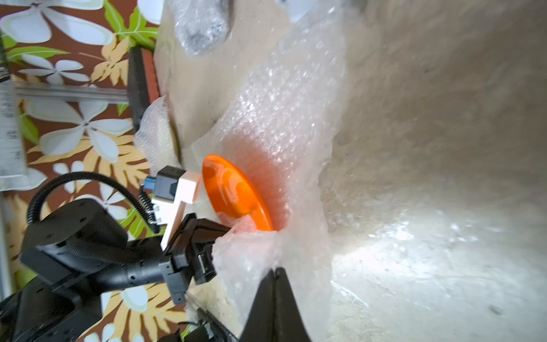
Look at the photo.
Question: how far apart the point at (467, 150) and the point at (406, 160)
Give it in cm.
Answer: Approximately 2.8 cm

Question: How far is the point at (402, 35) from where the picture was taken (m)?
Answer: Approximately 0.116 m

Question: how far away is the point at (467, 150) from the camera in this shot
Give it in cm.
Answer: Approximately 10.3 cm

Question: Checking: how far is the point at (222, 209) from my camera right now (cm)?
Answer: Approximately 29.6 cm

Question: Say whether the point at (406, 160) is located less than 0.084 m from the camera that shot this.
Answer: No

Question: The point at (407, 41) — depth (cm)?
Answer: Approximately 11.5 cm

